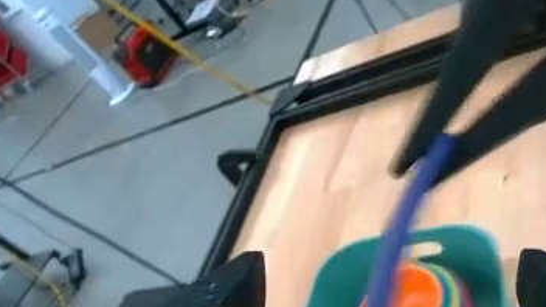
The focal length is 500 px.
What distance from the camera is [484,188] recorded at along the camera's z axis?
1.471 feet

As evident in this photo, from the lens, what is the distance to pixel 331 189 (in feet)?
1.93

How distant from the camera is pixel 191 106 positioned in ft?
11.36

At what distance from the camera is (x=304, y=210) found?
1.941 feet

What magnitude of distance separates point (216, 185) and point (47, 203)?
5.818ft

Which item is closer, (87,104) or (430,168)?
(430,168)

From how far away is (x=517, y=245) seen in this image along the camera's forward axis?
38.5 centimetres

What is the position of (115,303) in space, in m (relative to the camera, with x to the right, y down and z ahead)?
(-0.695, 0.673, 2.317)

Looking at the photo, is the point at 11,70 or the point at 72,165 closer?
the point at 72,165

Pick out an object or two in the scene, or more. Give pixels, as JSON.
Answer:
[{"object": "blue handle", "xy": [380, 296]}]

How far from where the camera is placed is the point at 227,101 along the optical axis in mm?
3187

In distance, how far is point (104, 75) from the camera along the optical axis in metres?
4.28

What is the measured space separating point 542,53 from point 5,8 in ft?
18.58

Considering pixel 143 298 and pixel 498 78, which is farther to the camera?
pixel 143 298

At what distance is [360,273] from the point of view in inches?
15.24

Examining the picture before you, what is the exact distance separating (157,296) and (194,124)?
1.34 meters

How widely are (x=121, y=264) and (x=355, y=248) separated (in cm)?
233.4

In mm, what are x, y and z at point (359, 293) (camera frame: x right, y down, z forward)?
(69, 113, 391)
